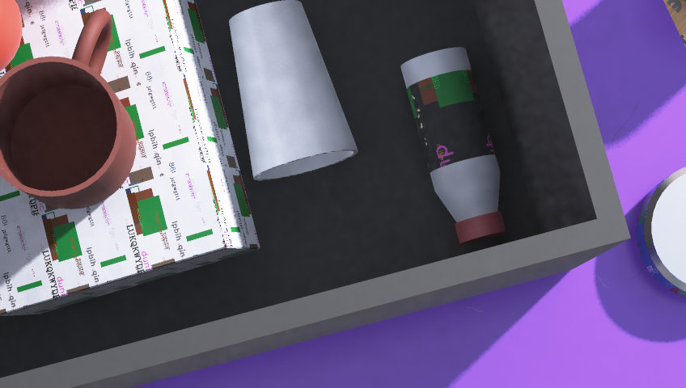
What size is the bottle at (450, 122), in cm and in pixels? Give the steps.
Real span ≈ 12.1 cm
Edge pixels: (431, 52), (483, 239)
Span in pixels = √((483 − 431)² + (239 − 52)²) = 194 px
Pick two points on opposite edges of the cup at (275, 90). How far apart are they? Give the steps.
Real span ≈ 5.6 cm
Edge pixels: (241, 99), (329, 77)
Span in pixels = √((329 − 241)² + (99 − 77)²) = 91 px
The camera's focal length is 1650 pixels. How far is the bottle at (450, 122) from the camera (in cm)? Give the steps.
Depth = focal length × real span / span in pixels = 1650 × 12.1 / 194 = 102.9 cm
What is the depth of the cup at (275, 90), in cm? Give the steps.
Depth = focal length × real span / span in pixels = 1650 × 5.6 / 91 = 101.5 cm
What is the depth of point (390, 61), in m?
1.07
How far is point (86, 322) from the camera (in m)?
1.05
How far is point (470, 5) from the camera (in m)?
1.07
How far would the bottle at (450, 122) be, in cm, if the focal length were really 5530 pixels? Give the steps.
Depth = focal length × real span / span in pixels = 5530 × 12.1 / 194 = 344.9 cm
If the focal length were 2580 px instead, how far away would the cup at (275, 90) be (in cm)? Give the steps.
Depth = focal length × real span / span in pixels = 2580 × 5.6 / 91 = 158.8 cm
